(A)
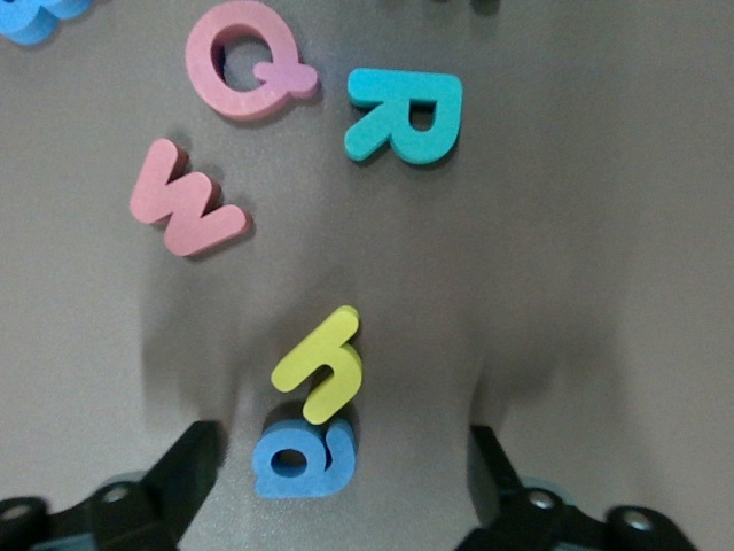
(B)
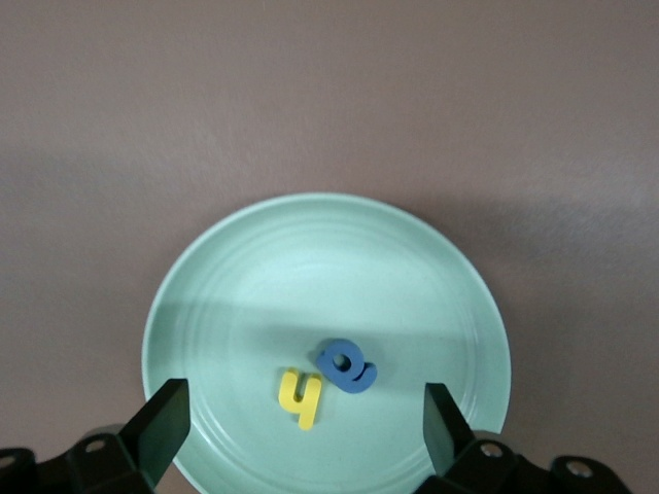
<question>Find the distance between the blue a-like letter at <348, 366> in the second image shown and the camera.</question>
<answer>23.5 cm.</answer>
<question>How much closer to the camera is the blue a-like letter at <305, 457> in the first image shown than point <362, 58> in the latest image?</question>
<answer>7.0 cm.</answer>
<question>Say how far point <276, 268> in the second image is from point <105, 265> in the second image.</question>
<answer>10.7 cm.</answer>
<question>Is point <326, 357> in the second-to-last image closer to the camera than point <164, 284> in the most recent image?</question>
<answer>Yes.</answer>
